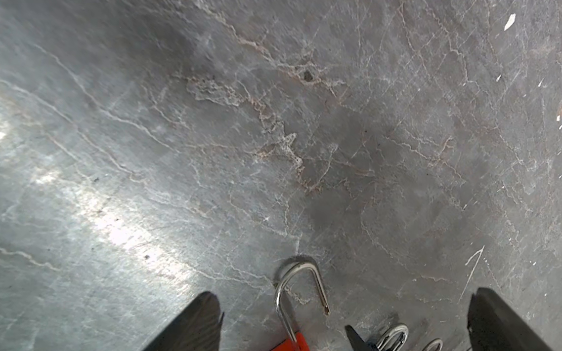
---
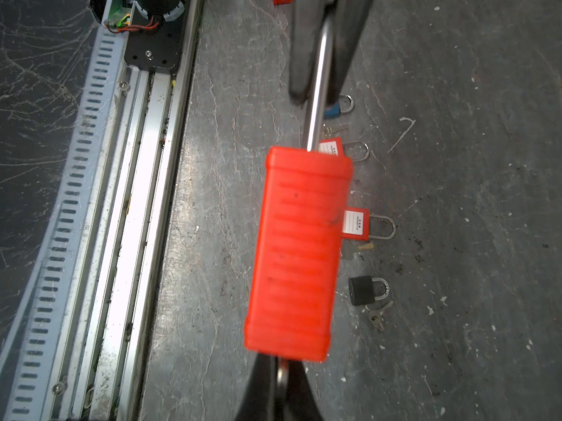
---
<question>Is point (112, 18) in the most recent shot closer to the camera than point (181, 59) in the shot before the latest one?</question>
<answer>No.</answer>
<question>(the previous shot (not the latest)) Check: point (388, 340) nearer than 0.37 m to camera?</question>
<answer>Yes.</answer>
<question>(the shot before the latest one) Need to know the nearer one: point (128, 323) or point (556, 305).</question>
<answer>Point (128, 323).</answer>
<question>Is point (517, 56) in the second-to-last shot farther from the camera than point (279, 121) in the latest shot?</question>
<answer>No.</answer>
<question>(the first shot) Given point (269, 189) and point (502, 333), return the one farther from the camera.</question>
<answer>Point (269, 189).</answer>
